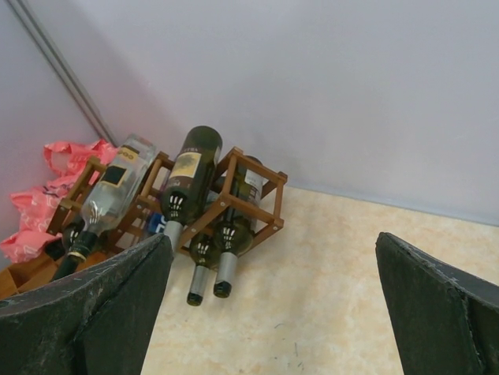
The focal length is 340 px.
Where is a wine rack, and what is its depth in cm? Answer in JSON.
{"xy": [24, 276], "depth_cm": 76.5}
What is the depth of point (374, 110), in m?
0.656
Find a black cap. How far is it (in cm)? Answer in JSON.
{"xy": [221, 287], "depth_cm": 53.4}
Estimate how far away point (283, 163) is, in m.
0.861
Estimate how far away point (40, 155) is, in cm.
89.6
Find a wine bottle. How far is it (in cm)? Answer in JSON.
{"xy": [191, 175], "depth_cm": 58.2}
